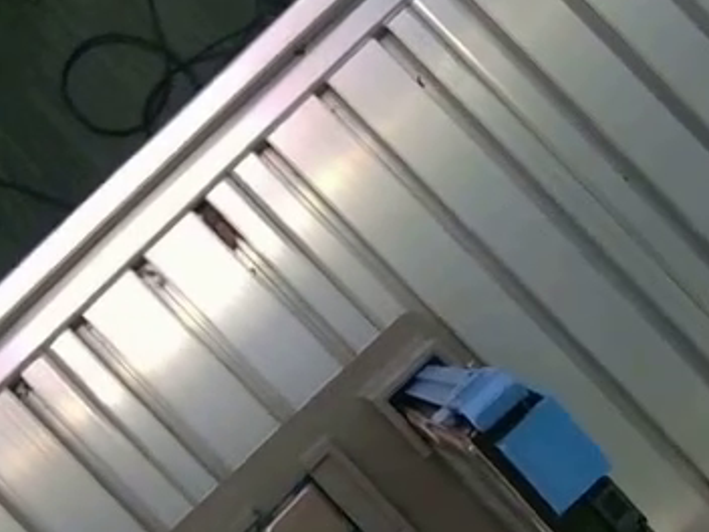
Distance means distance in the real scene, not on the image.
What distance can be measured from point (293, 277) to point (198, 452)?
0.094 meters

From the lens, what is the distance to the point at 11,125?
3.953 ft

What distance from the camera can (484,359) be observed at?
38.2cm

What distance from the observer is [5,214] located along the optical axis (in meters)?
1.190

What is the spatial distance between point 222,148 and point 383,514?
7.33 inches

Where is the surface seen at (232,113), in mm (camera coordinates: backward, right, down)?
(-391, -59, -73)

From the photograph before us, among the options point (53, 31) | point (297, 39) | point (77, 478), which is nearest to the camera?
point (77, 478)

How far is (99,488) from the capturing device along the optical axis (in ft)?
1.180

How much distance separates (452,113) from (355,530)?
203 millimetres

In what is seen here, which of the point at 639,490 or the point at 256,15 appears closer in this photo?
the point at 639,490

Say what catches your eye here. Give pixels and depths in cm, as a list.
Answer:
- disk (552, 460): 21.8 cm

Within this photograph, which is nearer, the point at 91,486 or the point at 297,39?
the point at 91,486

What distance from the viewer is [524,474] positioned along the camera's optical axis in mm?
216

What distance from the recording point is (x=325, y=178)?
38.5cm

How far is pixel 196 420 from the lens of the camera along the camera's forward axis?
0.367 m

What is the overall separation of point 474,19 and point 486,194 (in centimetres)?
8.6

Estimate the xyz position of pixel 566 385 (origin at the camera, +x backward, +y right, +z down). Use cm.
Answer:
(-38.4, 10.1, 5.8)

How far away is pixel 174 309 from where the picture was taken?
37.5 centimetres
